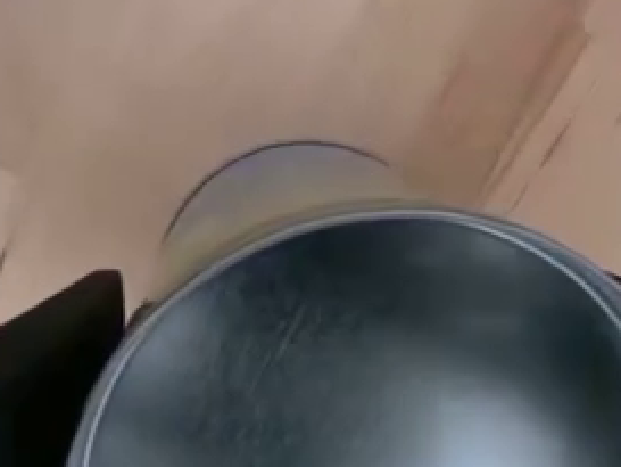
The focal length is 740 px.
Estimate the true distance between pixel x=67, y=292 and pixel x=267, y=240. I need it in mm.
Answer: ~34 mm
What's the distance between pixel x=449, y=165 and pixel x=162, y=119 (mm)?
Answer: ~65 mm
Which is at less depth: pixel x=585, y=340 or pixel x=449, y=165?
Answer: pixel x=585, y=340
